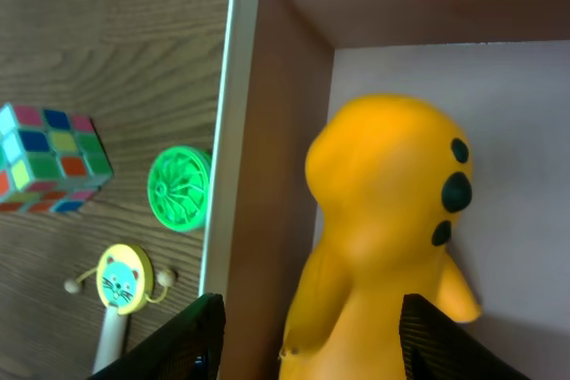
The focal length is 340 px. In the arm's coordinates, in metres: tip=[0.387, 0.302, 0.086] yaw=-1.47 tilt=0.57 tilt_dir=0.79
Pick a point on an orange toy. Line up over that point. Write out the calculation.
Orange toy: pixel (388, 223)
Spot straight below the gripper: (330, 292)
Error right in the image ≈ 0.017 m
Error up in the image ≈ 0.023 m
Image right, in the arm's axes = (cos(yaw), sin(yaw)) = (cos(-1.47), sin(-1.47)) = (0.101, -0.995)
Image up, in the arm's axes = (-sin(yaw), cos(yaw)) = (0.995, 0.101)
Move = error right * image right + error up * image up = 0.017 * (0.101, -0.995) + 0.023 * (0.995, 0.101) = (0.025, -0.015) m
Goal = tip + move = (0.387, 0.302) + (0.025, -0.015) = (0.412, 0.287) m
Length of the move = sqrt(0.025^2 + (-0.015)^2) = 0.029 m
Lined up before the move (within 0.02 m)? 0.029 >= 0.02, so no
